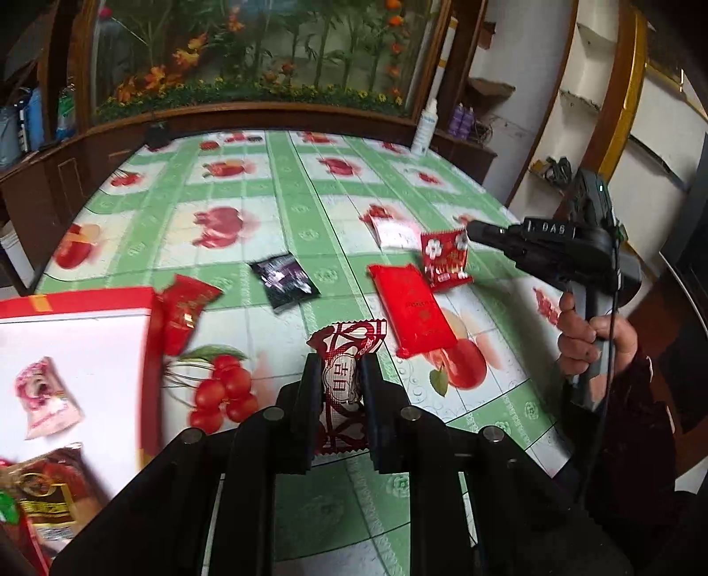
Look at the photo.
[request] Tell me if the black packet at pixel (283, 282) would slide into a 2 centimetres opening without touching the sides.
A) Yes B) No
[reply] B) No
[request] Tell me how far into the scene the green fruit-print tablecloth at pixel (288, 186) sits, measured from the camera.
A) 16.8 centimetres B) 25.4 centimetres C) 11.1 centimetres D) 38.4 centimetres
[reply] D) 38.4 centimetres
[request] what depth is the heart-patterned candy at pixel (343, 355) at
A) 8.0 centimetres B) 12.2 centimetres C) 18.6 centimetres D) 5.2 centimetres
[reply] B) 12.2 centimetres
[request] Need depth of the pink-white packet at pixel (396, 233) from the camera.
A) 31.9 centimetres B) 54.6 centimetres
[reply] A) 31.9 centimetres
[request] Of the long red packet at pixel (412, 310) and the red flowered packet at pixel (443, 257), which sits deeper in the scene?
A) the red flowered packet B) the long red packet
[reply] A) the red flowered packet
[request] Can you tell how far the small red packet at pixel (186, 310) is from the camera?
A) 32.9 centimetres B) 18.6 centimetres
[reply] B) 18.6 centimetres
